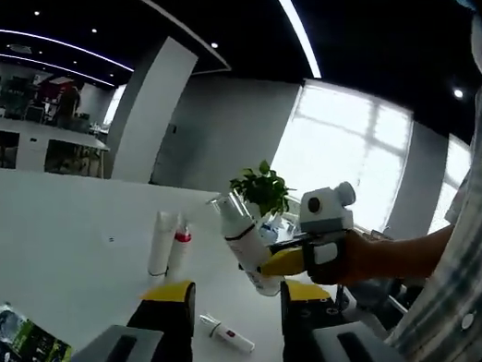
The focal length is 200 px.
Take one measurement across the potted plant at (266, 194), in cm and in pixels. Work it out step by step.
Actual span: about 37.1 cm
Edge pixels: (244, 169), (282, 212)
Span in pixels = sqrt((282 - 244)^2 + (212 - 169)^2) = 57 px
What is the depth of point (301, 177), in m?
2.493
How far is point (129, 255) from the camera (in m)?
0.434
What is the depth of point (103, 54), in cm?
283.4
